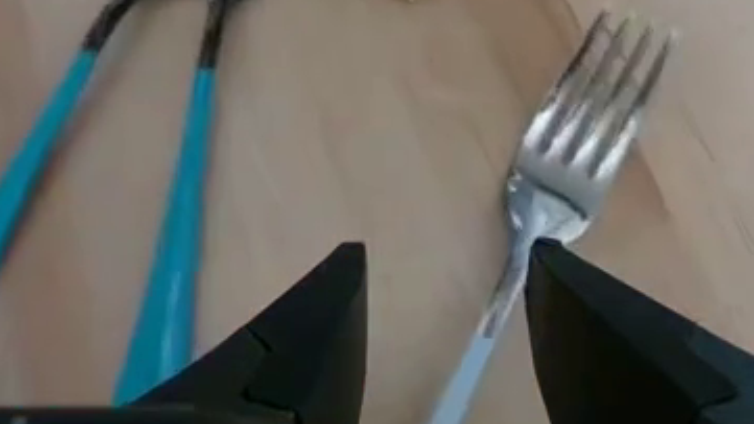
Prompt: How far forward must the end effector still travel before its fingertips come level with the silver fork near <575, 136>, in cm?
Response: 5

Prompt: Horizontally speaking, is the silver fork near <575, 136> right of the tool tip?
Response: Yes

